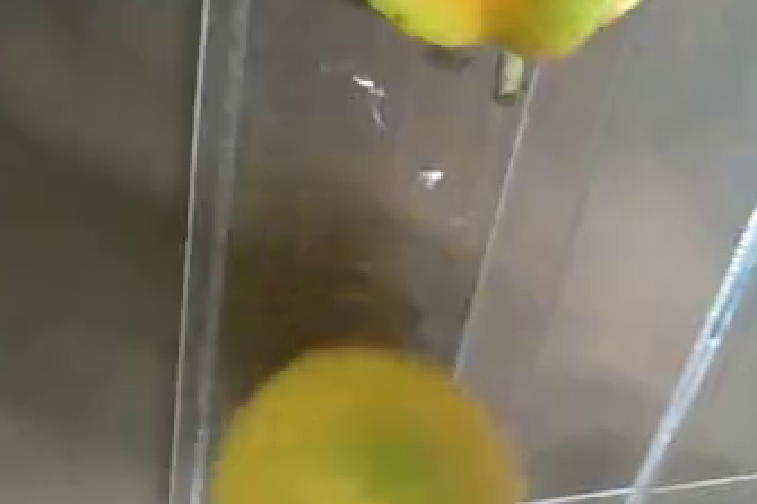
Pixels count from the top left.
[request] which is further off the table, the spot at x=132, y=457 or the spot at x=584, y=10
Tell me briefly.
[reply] The spot at x=584, y=10 is higher.
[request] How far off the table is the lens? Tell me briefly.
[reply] The camera is at 16.6cm.
